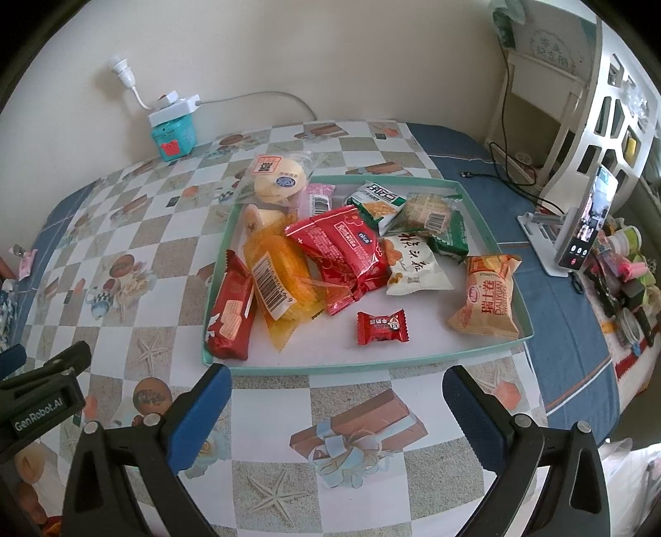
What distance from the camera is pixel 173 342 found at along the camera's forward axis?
0.684 feet

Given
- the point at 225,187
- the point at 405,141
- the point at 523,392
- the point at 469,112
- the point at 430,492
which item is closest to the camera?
the point at 430,492

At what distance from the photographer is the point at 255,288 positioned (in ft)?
0.670

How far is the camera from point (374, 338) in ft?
0.670

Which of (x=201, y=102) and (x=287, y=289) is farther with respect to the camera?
(x=201, y=102)

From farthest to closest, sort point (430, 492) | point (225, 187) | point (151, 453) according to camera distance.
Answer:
1. point (225, 187)
2. point (430, 492)
3. point (151, 453)

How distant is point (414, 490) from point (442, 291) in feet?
0.610

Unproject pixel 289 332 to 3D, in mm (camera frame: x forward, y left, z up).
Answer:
(194, 35, -32)

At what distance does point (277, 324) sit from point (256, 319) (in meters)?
0.036

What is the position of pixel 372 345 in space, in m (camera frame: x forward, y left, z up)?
(0.210, -0.031, -0.046)

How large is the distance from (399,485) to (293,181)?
0.283 meters

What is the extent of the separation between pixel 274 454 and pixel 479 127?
0.769 meters

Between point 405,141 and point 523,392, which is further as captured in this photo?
point 405,141

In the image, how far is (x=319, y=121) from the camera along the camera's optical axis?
0.448m

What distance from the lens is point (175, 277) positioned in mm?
249

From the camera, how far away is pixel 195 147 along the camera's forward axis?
433 millimetres

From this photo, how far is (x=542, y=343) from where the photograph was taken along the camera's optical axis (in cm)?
20.8

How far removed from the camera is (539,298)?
0.238m

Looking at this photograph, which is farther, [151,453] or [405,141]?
[405,141]

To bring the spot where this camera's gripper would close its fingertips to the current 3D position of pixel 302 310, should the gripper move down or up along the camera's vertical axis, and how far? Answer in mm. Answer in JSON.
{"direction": "up", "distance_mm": 22}

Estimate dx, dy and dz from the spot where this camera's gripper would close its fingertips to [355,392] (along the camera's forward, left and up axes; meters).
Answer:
(0.061, -0.015, -0.044)

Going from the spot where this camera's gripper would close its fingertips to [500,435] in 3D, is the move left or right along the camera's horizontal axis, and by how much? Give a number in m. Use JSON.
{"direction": "right", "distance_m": 0.049}

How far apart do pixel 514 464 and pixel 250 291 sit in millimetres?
197

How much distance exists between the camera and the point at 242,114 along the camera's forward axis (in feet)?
1.398

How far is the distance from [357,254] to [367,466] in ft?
0.558

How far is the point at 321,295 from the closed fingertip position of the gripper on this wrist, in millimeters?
82

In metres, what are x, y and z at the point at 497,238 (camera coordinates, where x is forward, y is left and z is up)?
(0.287, -0.219, 0.071)
